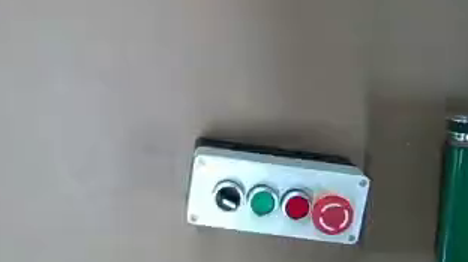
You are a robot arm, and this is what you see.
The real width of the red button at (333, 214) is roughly 3.8 centimeters.
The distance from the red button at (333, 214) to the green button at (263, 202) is 6.7 centimeters.
